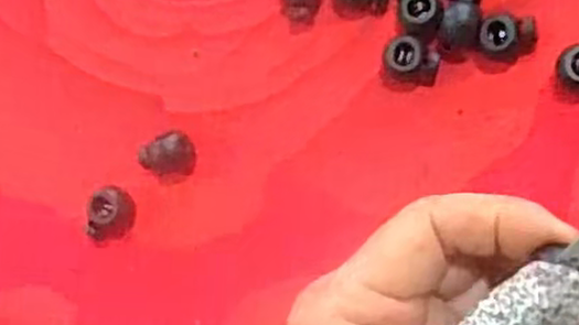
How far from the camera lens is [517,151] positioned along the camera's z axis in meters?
0.267

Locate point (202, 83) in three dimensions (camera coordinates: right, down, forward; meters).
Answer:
(-0.030, -0.028, 0.302)

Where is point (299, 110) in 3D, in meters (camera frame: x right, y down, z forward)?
(0.004, -0.018, 0.293)

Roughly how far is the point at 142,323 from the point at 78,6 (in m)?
0.118

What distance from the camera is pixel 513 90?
26.8 cm

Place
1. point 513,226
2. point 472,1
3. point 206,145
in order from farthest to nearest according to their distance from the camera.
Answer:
point 206,145
point 472,1
point 513,226

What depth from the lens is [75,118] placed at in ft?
1.016

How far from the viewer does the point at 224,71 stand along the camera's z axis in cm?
30.0

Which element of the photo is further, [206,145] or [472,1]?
[206,145]

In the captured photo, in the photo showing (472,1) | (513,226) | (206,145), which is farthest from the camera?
(206,145)

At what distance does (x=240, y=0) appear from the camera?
301 millimetres

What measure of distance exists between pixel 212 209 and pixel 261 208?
0.72 inches

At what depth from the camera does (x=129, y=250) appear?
0.302 metres

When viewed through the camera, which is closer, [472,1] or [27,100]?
[472,1]

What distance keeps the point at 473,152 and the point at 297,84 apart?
68 mm

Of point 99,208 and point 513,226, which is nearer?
point 513,226

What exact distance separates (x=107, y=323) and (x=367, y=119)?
0.118 m

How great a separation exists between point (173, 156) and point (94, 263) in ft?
0.164

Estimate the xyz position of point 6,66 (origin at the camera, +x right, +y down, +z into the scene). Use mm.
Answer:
(-102, -35, 319)

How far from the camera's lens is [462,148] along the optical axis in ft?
0.899

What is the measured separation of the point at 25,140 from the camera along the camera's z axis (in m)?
0.314

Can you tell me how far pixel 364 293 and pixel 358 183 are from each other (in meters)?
0.076

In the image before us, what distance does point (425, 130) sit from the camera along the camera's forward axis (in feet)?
0.917
